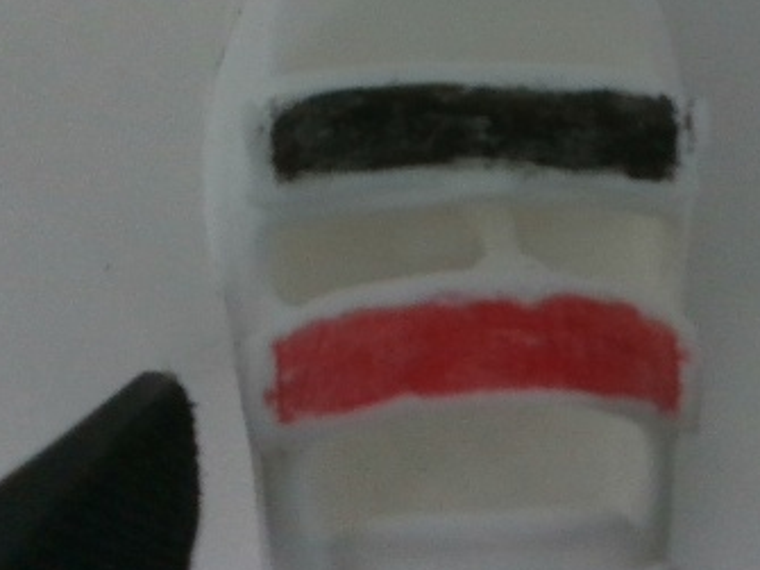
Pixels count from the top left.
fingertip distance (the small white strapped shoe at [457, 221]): 3 centimetres.
